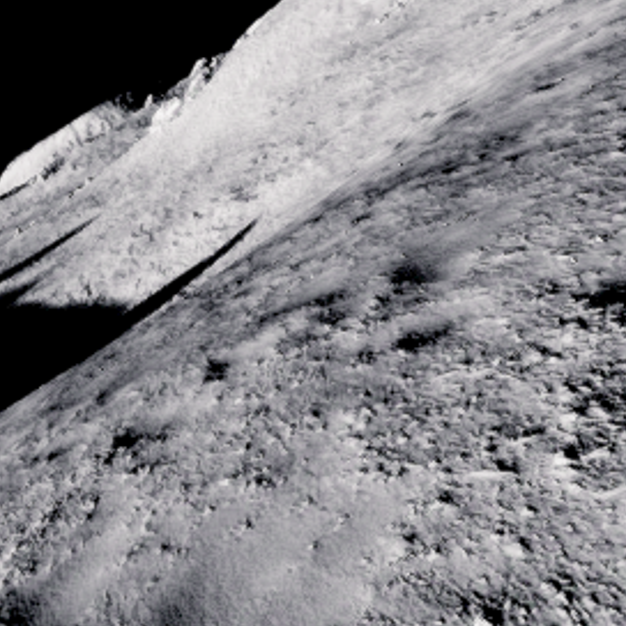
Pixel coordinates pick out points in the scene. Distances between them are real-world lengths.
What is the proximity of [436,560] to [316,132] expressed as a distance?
4513 centimetres

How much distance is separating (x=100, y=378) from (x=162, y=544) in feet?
20.5

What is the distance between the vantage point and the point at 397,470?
375 cm

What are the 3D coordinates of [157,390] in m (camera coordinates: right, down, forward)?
(-1.60, 0.79, 7.30)

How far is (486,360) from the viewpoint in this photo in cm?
435

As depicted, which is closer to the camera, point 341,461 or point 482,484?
point 482,484

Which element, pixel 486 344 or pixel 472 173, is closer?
pixel 486 344

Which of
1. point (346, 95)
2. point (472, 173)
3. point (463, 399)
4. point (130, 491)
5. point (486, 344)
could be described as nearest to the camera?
point (463, 399)

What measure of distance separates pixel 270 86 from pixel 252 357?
69.0 meters

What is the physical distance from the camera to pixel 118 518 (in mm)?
4807

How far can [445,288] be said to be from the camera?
5647 millimetres

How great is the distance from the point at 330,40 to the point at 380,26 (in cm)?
718

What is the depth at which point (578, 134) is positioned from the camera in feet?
25.8

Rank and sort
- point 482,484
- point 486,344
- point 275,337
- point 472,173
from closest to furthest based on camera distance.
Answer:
point 482,484 → point 486,344 → point 275,337 → point 472,173

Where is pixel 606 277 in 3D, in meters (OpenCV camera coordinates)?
(1.63, -0.19, 4.52)

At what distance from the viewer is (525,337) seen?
14.3 ft

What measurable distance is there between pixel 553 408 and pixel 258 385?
2.68m

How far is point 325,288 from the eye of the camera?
291 inches

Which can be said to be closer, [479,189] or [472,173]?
[479,189]

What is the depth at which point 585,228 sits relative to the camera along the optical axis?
209 inches

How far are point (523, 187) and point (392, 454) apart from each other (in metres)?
3.95

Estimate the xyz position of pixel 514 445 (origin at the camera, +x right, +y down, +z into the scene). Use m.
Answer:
(0.88, 0.61, 3.50)

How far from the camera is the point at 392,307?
5.87 m
